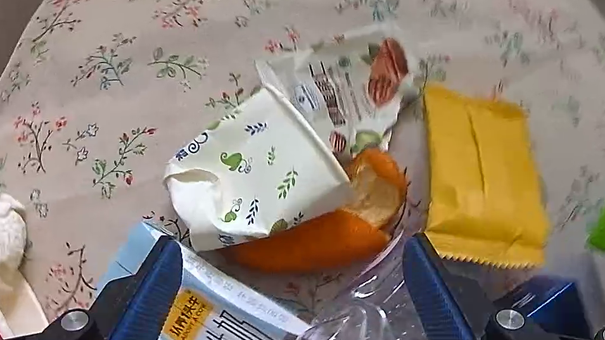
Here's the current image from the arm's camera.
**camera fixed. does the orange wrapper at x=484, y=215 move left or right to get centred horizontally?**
left

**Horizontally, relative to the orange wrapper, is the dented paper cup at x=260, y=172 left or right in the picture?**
left

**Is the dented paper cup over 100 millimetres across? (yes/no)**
no

